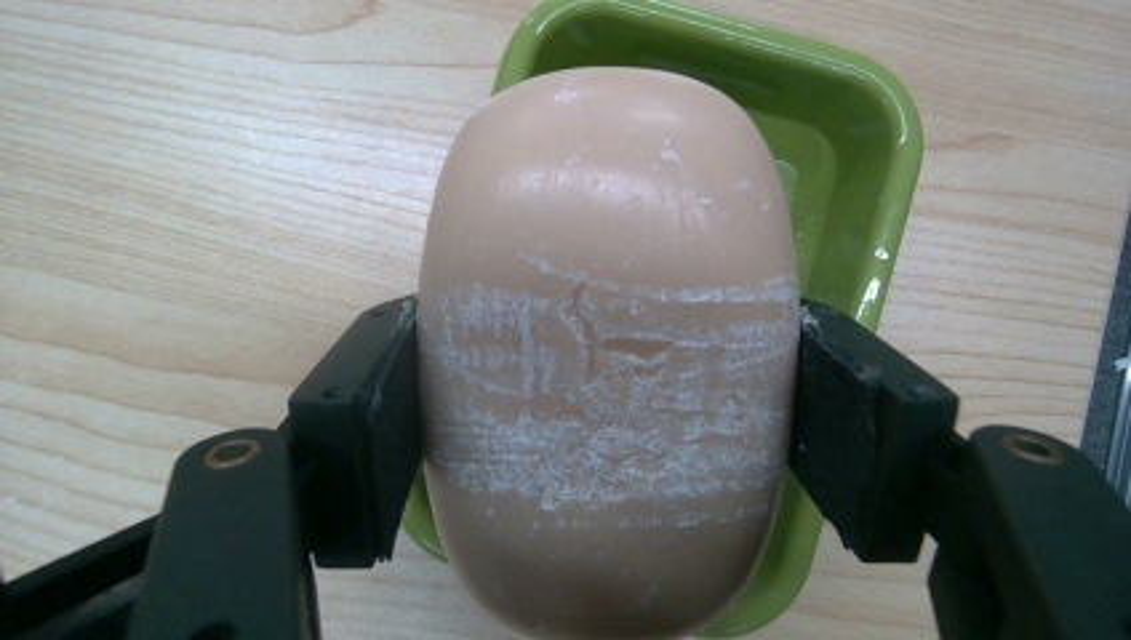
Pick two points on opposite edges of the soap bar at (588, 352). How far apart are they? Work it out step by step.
Physical size ≈ 5.3 cm
Opposite edges: (420, 352), (793, 352)
Size in pixels = 793 - 420 = 373 px
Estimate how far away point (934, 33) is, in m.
0.156
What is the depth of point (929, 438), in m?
0.069
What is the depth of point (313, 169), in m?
0.159
